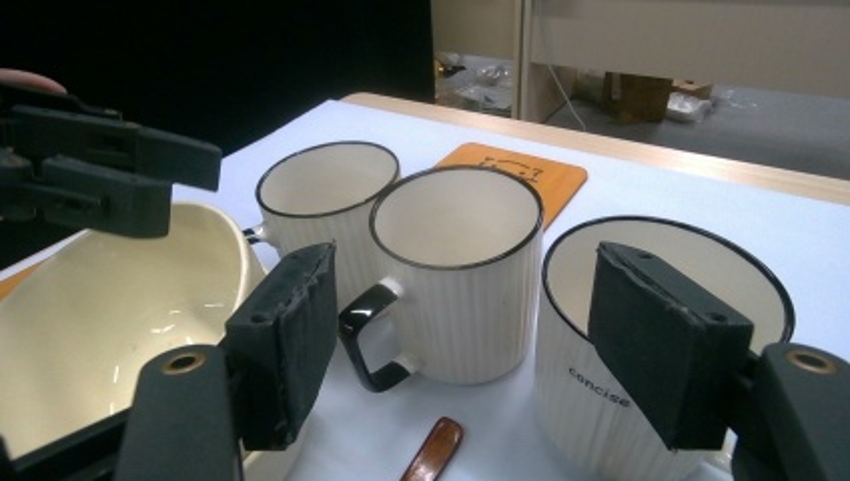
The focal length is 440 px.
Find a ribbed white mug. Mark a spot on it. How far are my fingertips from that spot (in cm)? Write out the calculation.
Where the fingertips would meet: at (458, 274), depth ≈ 11.2 cm
Ribbed white mug: at (456, 221), depth ≈ 26.5 cm
Forward = object depth - fingertip depth = 26.5 - 11.2 = 15.3 cm
Right of the fingertips ≈ 1.1 cm
Down from the fingertips ≈ -2.1 cm
Total distance = √(forward² + right² + down²) = √(15.3² + 1.1² + (-2.1)²) = 15.5 cm
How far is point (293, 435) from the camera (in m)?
0.08
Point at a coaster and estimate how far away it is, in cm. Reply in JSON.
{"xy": [556, 179], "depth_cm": 40.2}
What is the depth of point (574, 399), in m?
0.18
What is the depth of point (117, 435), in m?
0.06
